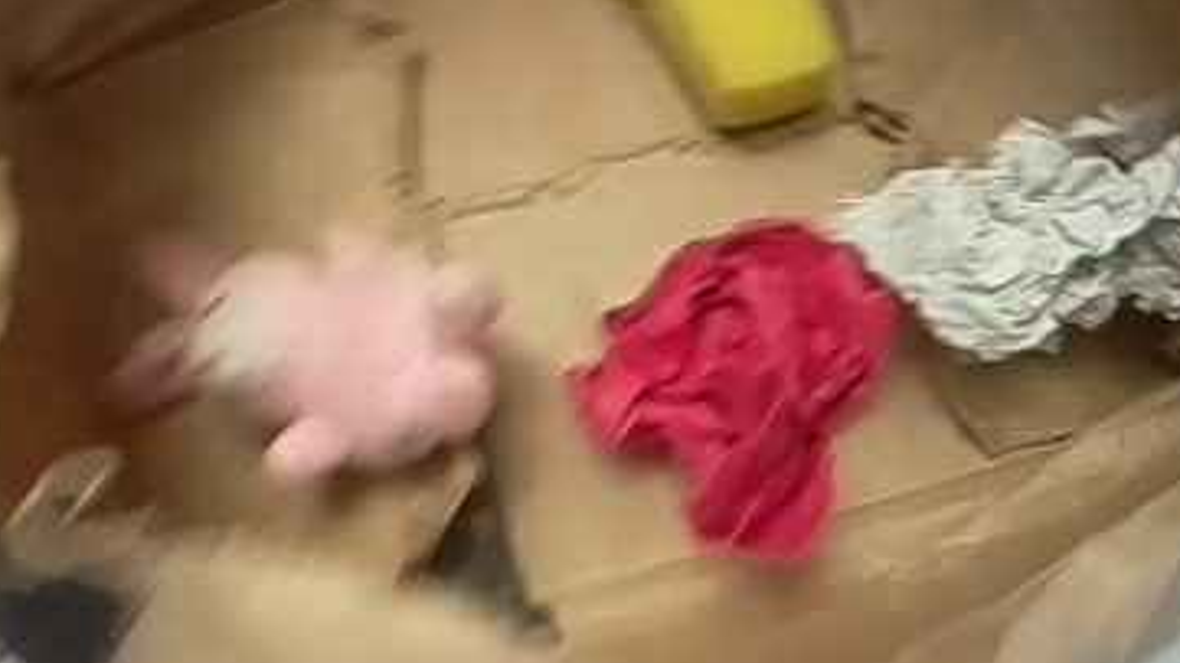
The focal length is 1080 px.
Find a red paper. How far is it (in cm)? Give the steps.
Position in the image: (733, 370)
Opposite edges: (677, 463), (864, 271)
Size in pixels = √((864 - 677)² + (463 - 271)²) = 268 px
Real size ≈ 5.3 cm
Depth = focal length × real size / size in pixels = 1080 × 5.3 / 268 = 21.4 cm
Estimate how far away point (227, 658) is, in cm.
13.0
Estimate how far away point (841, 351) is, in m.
0.216
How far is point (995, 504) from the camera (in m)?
0.231
